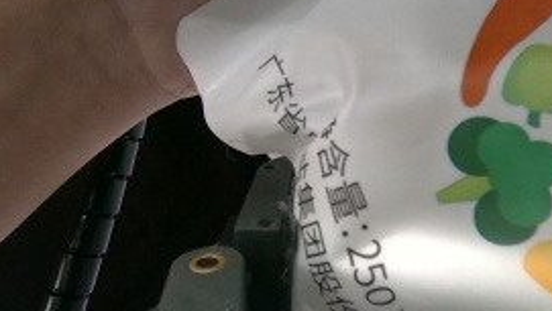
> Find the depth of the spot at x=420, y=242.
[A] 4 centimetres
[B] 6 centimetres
[B]
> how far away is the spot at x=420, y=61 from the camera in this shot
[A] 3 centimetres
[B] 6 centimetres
[B]
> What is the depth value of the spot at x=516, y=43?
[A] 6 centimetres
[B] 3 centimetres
[A]
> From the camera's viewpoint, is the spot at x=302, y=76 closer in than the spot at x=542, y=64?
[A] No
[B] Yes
[A]
